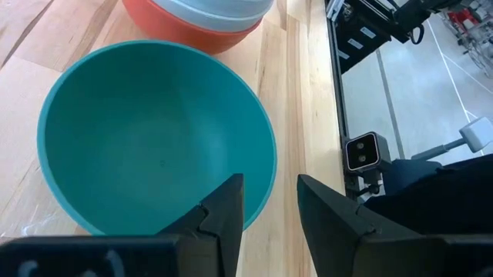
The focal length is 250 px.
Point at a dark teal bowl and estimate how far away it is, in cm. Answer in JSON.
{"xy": [146, 131], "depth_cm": 21.6}
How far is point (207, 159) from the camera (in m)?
0.235
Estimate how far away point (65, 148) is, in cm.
14.1
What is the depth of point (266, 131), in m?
0.202
